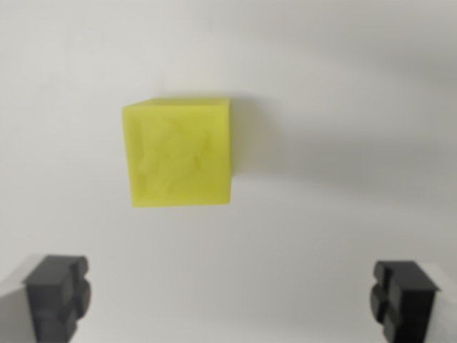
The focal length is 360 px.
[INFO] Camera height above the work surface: 237 mm.
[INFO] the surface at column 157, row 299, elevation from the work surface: 0 mm.
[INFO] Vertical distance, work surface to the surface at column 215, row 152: 52 mm.
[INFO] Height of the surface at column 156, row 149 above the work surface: 51 mm.
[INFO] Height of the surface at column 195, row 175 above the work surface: 52 mm.
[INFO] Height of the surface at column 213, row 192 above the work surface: 53 mm.
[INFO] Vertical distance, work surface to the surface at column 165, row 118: 50 mm.
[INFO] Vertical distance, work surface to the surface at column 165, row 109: 50 mm.
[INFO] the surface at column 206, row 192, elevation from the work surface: 52 mm.
